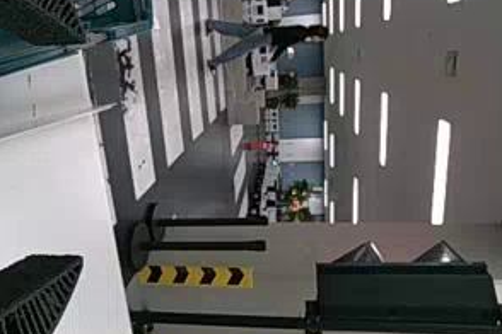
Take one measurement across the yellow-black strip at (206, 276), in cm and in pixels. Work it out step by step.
True size: about 77.9 cm
Edges: (139, 276), (251, 276)
Size in the image = 251 - 139 = 112 px
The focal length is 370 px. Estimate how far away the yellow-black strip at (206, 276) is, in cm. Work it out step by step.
Distance = focal length * true size / size in the image = 370 * 77.9 / 112 = 257.3 cm
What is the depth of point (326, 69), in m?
11.822
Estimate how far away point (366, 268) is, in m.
1.633
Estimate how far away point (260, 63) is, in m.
8.982
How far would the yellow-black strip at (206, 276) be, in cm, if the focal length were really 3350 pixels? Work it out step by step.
Distance = focal length * true size / size in the image = 3350 * 77.9 / 112 = 2330.0 cm
